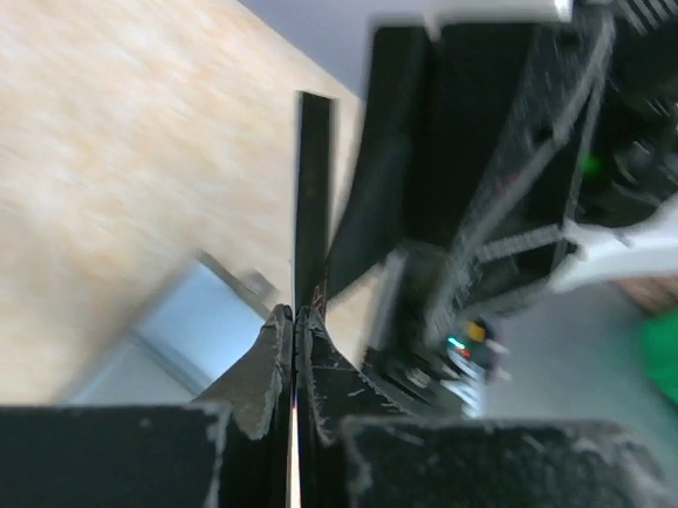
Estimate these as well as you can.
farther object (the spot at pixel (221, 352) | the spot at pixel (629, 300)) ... the spot at pixel (629, 300)
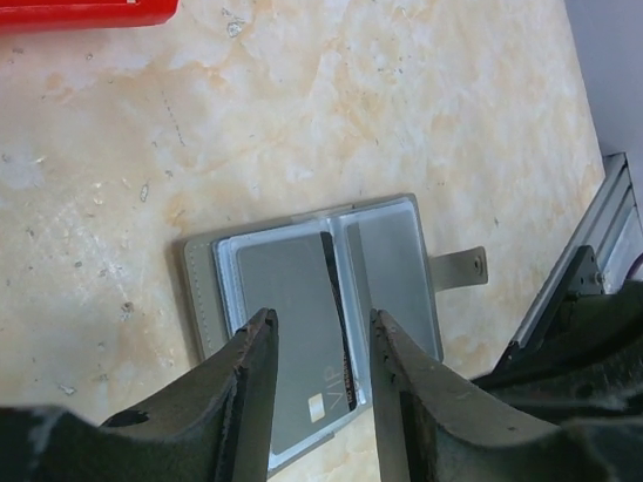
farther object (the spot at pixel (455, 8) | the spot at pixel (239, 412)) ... the spot at pixel (455, 8)
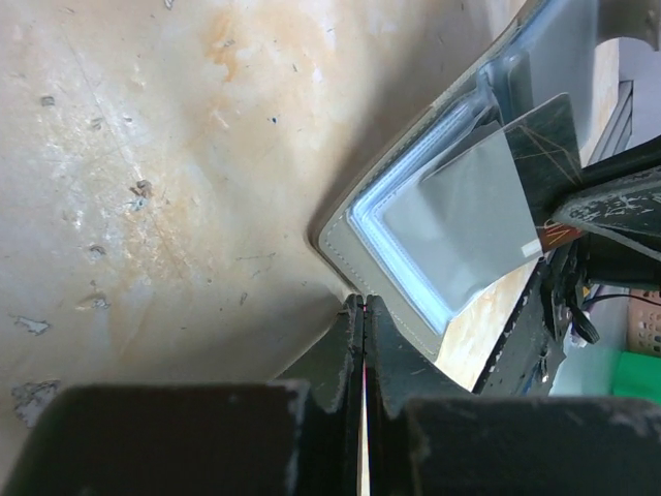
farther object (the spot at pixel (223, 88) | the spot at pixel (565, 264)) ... the spot at pixel (565, 264)
